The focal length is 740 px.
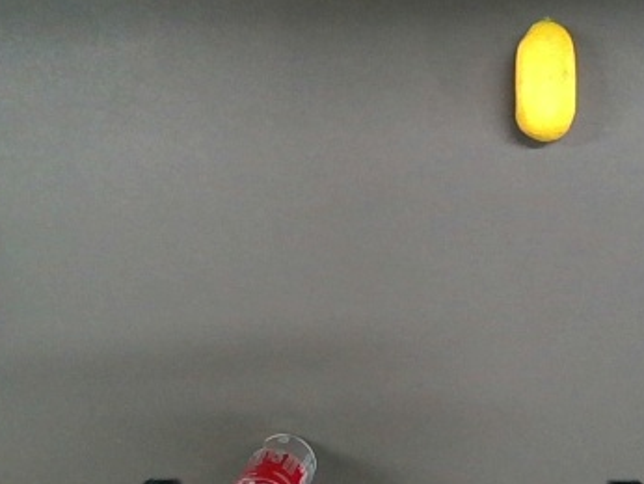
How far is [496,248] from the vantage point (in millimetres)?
564

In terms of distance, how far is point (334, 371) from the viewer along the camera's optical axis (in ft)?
1.980

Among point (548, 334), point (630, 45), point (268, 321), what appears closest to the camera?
point (630, 45)

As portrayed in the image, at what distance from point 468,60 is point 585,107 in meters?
0.096

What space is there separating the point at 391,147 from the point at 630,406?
28.1cm

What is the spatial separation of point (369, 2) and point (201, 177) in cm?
18.7

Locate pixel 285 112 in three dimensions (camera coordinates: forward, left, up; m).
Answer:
(0.578, 0.027, 0.099)

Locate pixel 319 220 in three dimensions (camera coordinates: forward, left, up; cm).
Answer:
(58.6, 0.2, 1.7)

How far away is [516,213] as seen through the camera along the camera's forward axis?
556mm

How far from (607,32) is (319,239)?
27.0 cm

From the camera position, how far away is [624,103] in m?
0.530

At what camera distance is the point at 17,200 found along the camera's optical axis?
627 mm

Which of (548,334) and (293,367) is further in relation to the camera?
(293,367)

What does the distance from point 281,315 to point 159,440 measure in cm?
15.1

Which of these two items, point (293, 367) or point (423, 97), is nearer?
point (423, 97)

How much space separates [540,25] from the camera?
0.507m

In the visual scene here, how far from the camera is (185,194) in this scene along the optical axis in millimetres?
601

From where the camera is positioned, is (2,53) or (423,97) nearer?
(423,97)

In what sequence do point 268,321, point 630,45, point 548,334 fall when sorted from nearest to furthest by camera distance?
point 630,45 < point 548,334 < point 268,321

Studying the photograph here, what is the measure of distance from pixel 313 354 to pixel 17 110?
29.7 cm

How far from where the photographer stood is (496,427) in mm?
586

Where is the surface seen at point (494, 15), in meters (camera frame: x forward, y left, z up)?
(0.539, -0.127, 0.169)

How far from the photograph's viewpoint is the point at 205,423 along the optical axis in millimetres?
631
